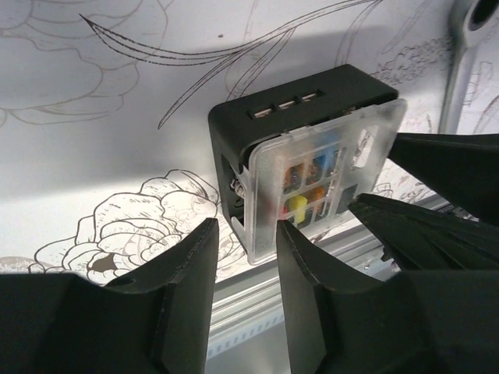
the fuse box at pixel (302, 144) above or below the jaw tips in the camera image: above
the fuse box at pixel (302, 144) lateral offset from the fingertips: right 2.8 cm
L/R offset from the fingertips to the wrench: right 13.6 cm
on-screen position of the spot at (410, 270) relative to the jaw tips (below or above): below
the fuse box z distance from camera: 12.7 cm
